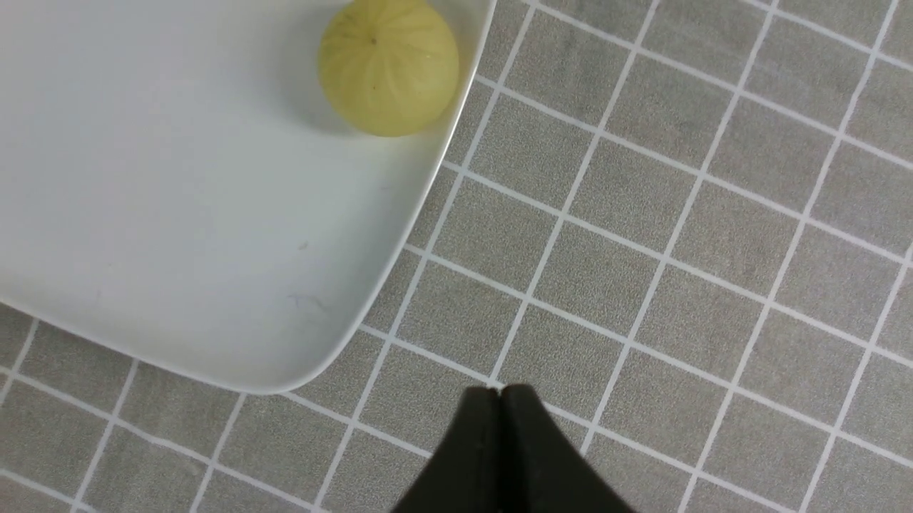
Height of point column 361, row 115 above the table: 34 mm
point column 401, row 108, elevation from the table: 36 mm
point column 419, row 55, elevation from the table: 41 mm
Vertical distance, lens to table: 281 mm
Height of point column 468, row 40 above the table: 18 mm
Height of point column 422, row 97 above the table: 35 mm
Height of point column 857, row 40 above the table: 0 mm
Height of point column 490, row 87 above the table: 0 mm
